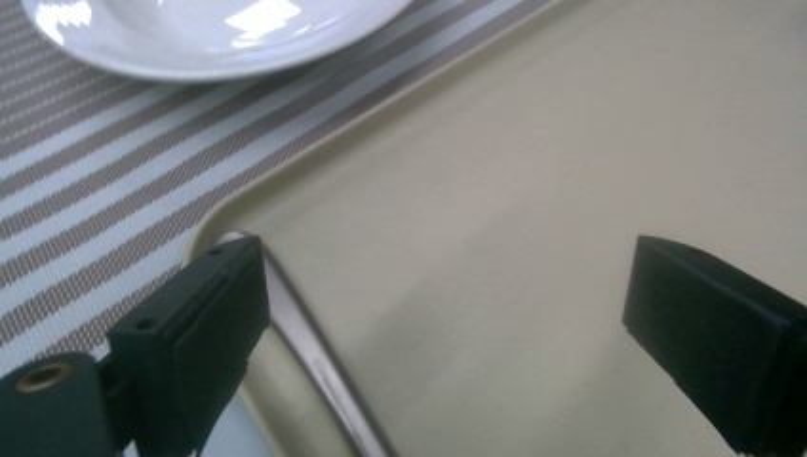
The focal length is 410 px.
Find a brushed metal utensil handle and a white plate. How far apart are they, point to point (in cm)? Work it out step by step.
Brushed metal utensil handle: at (292, 322), depth: about 15.2 cm
White plate: at (170, 40), depth: about 21.4 cm
Gap across the image: about 15.5 cm
Depth gap = 21.4 - 15.2 = 6.2 cm
Total distance = sqrt(gap across the image^2 + depth gap^2) = sqrt(15.5^2 + 6.2^2) = 16.7 cm
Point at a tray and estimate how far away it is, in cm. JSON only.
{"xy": [611, 128], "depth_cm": 19.4}
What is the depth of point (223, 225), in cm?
16.4
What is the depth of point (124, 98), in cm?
20.8
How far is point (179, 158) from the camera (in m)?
0.189
